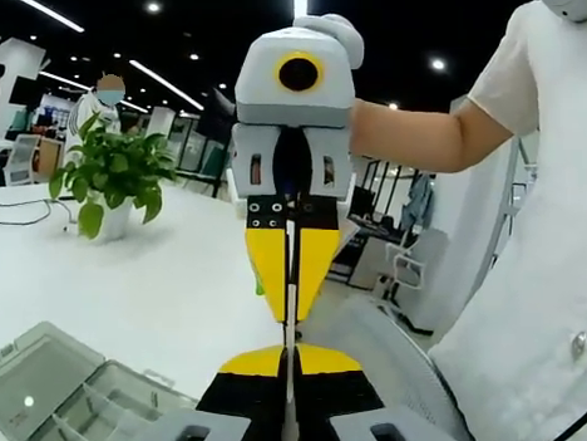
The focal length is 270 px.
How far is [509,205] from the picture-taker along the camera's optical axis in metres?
1.034

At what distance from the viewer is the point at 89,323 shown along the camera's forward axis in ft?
0.921

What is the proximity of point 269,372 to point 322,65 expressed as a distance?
0.156 m

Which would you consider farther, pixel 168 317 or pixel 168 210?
pixel 168 210

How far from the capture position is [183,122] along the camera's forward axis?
478.6 cm

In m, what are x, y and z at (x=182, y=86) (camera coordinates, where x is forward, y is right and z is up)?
(4.543, -2.235, 2.752)

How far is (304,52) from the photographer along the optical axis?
128mm

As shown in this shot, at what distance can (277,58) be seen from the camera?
5.12 inches

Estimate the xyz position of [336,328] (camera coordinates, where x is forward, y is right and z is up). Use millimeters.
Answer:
(337, 60, -147)

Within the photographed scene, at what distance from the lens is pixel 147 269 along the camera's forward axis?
51.9 cm

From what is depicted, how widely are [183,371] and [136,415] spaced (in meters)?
0.103

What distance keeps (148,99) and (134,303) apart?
240.52 inches

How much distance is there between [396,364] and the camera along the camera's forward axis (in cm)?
22.5

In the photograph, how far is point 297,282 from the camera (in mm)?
124

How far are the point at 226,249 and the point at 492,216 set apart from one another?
201.2 centimetres

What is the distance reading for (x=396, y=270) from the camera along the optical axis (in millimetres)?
2444

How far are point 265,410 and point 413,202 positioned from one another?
300.5cm

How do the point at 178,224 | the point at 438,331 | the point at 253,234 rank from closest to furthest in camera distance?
the point at 253,234
the point at 178,224
the point at 438,331

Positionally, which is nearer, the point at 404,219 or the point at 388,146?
the point at 388,146

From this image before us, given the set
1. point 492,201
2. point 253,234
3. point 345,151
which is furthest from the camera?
point 492,201

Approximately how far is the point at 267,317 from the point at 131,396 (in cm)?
32.6

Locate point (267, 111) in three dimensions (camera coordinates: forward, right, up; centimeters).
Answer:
(16.2, -1.6, 7.1)

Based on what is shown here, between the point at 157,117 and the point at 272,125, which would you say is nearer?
the point at 272,125
